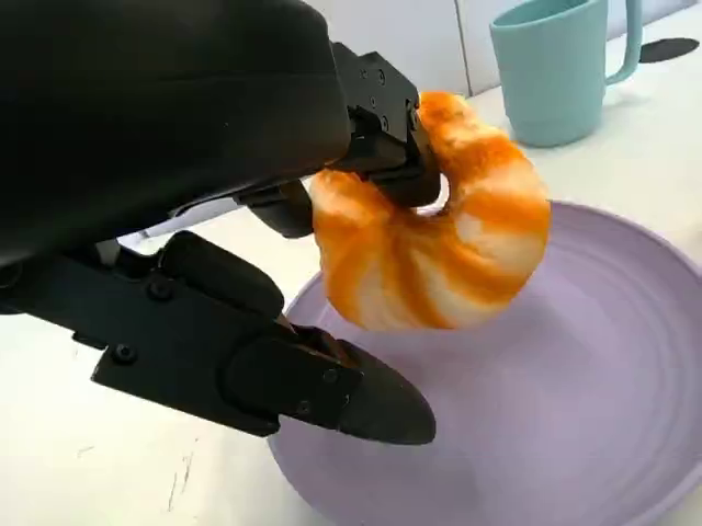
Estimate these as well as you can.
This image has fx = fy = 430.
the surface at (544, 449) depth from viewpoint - 16.9 cm.
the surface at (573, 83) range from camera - 32.0 cm.
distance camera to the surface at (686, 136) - 31.0 cm.
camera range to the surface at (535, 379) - 19.5 cm.
